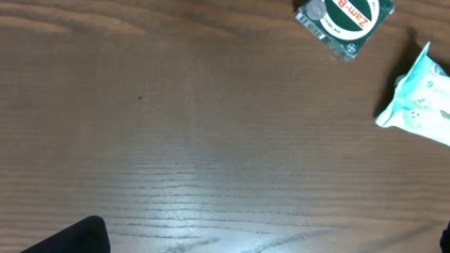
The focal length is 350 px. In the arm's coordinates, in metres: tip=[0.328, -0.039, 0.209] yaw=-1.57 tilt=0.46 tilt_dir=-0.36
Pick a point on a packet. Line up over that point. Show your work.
Packet: pixel (446, 108)
Where the gripper would land: (227, 146)
Gap right in the picture: about 0.190 m
Gap up in the picture: about 0.037 m
Picture right, in the arm's axes = (cos(yaw), sin(yaw)) = (cos(-1.57), sin(-1.57)) = (0.001, -1.000)
Picture up, in the arm's axes = (-sin(yaw), cos(yaw)) = (1.000, 0.001)
Move = gap right * picture right + gap up * picture up = 0.190 * (0.001, -1.000) + 0.037 * (1.000, 0.001) = (0.037, -0.190) m
Goal = tip + move = (0.328, -0.039) + (0.037, -0.190) = (0.365, -0.229) m
Length of the move = sqrt(0.037^2 + (-0.190)^2) = 0.194 m
Lined up already (within 0.02 m)? 0.194 >= 0.02, so no
